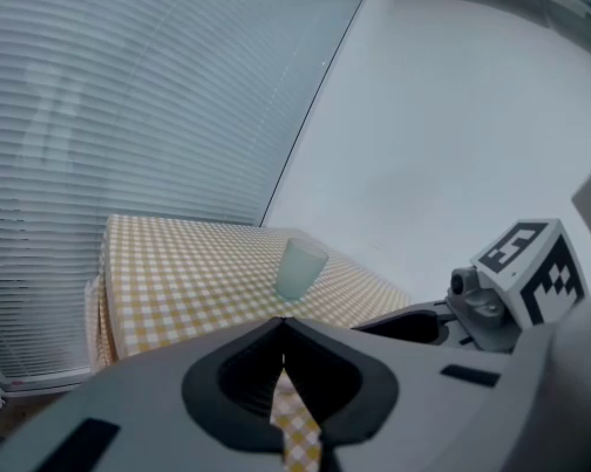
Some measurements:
How far back from the lens is the spot at pixel (124, 296)? Answer in cm. Tell me briefly. -> I'd say 14.9 cm.
How much more distant from the viewpoint is the spot at pixel (437, 220) than the spot at pixel (126, 347)? Answer in cm. Tell me briefly. -> 46.5 cm behind.
Quick one: depth of the spot at pixel (330, 142)? Answer in cm. Tell me briefly. -> Approximately 74.7 cm.
What depth would a depth sensor at the camera report for the spot at pixel (252, 251)? Answer in cm. Tell me briefly. -> I'd estimate 44.4 cm.
depth of the spot at pixel (304, 293)
Answer in cm. Tell me briefly. -> Estimated at 31.9 cm.
Tell me the distance between the spot at pixel (126, 347) and the spot at pixel (317, 86). Answer in cm. Tell me briefly. -> Around 87.7 cm, point to point.
